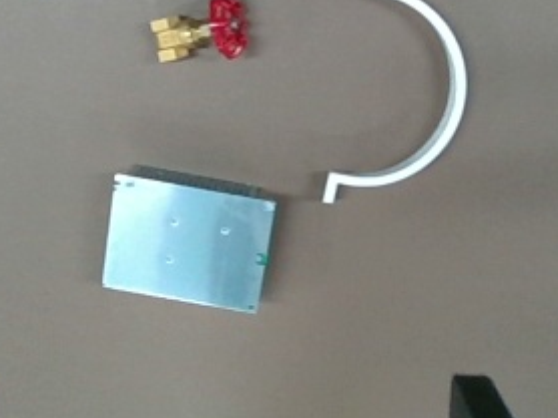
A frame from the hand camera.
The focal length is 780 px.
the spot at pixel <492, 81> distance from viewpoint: 62.6 cm
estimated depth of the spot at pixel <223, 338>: 70.2 cm
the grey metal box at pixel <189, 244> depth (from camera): 63.9 cm
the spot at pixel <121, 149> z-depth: 65.5 cm
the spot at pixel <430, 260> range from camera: 67.3 cm
